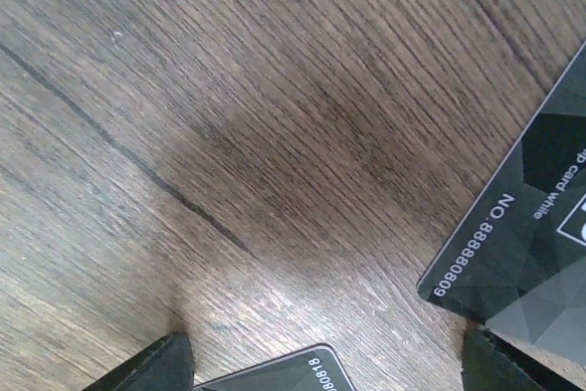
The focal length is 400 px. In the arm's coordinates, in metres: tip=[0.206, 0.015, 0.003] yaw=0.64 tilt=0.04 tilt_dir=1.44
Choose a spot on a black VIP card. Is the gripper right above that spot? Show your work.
Black VIP card: at (539, 258)
Going straight down, the gripper lands at: (328, 354)
Offset right in the image ≈ 0.046 m
Offset up in the image ≈ 0.025 m
Image right, in the arm's axes = (cos(yaw), sin(yaw)) = (cos(0.64), sin(0.64)) = (0.802, 0.597)
Image up, in the arm's axes = (-sin(yaw), cos(yaw)) = (-0.597, 0.802)
Move = offset right × image right + offset up × image up = 0.046 × (0.802, 0.597) + 0.025 × (-0.597, 0.802) = (0.022, 0.048) m
Goal = tip + move = (0.206, 0.015) + (0.022, 0.048) = (0.228, 0.063) m
Distance to move = √(0.022² + 0.048²) = 0.053 m
Lined up (within 0.02 m)? 0.053 ≥ 0.02, so no
